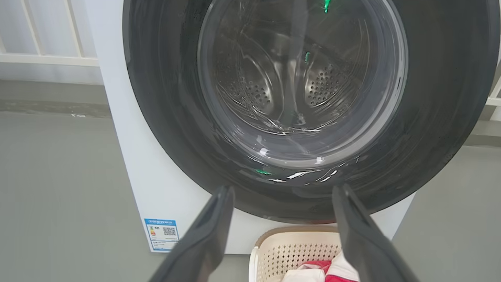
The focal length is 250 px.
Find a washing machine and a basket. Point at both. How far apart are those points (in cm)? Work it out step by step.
Washing machine: pixel (335, 41), depth ≈ 42.2 cm
Basket: pixel (290, 246), depth ≈ 60.4 cm
Gap in the image plane ≈ 40.7 cm
Depth gap = 60.4 - 42.2 = 18.2 cm
Distance = √(gap in the image plane² + depth gap²) = √(40.7² + 18.2²) = 44.6 cm
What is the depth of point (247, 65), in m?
0.434
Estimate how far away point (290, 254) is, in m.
0.614
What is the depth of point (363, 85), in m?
0.460
